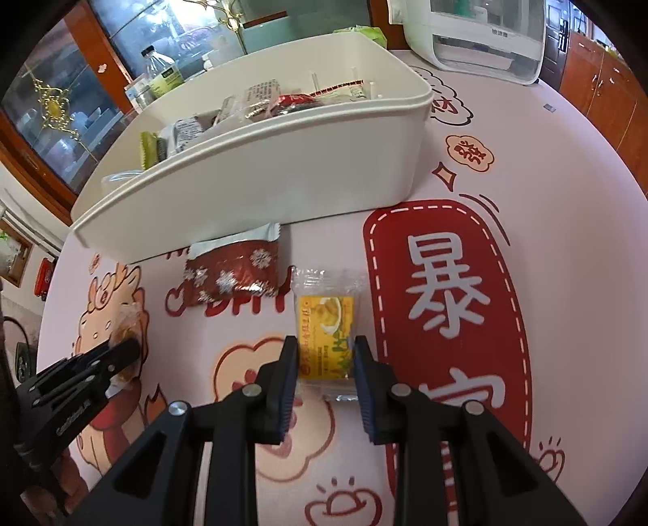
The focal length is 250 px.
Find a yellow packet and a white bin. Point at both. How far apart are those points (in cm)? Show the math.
Yellow packet: pixel (325, 318), depth ≈ 11.5 cm
White bin: pixel (340, 158), depth ≈ 12.0 cm
Difference in the image plane ≈ 8.3 cm
Depth difference = 12.0 - 11.5 = 0.5 cm
Distance = √(difference in the image plane² + depth difference²) = √(8.3² + 0.5²) = 8.3 cm
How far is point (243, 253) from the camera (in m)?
0.15
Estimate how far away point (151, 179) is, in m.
0.11
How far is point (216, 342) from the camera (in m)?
0.15
